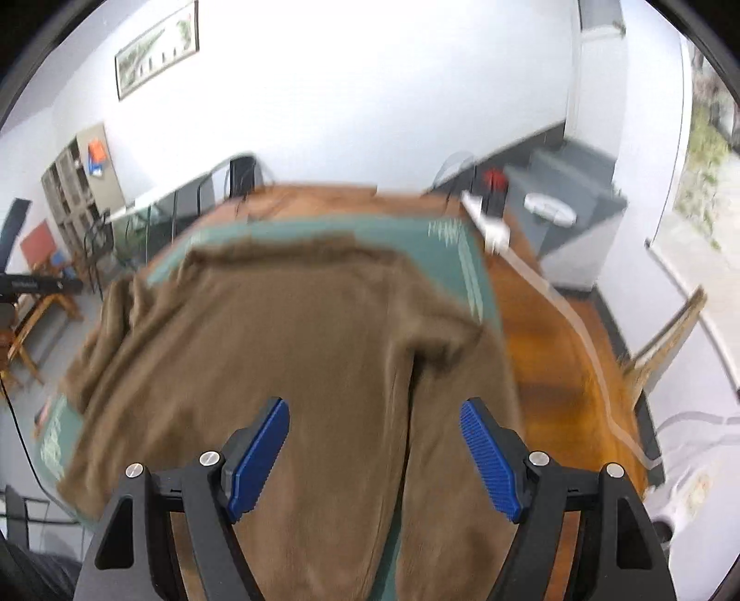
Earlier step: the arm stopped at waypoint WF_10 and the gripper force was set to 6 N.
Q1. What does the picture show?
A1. A brown piece of cloth or clothing lies spread over a green mat on a wooden table in a white-walled room, with two black and blue gripper fingers in front.

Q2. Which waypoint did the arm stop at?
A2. Waypoint WF_10

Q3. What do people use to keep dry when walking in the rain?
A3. An umbrella or raincoat

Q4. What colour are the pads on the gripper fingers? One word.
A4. Blue

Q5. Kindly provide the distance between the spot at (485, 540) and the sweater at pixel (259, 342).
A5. Measured in 3D, the distance from the spot at (485, 540) to the sweater at pixel (259, 342) is 339 mm.

